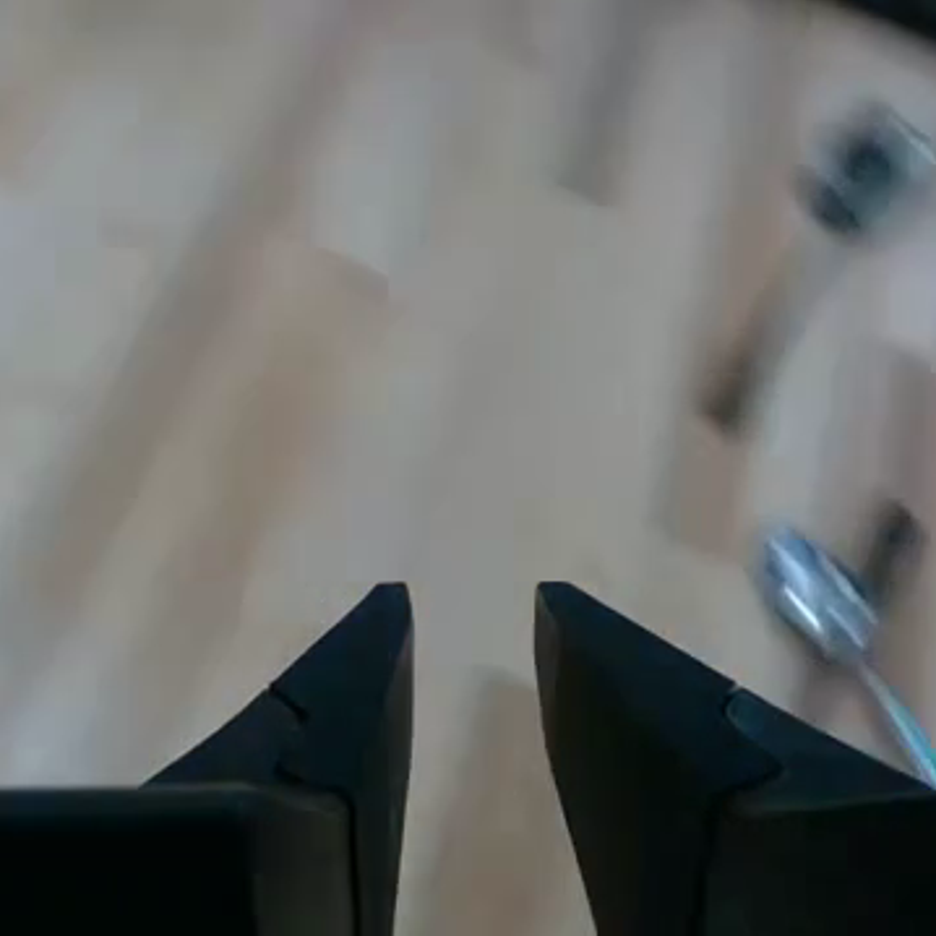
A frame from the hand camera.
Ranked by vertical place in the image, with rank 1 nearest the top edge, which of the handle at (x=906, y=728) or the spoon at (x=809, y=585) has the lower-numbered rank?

the spoon

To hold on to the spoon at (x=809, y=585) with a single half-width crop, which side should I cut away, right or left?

left

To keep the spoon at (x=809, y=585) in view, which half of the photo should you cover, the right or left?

left

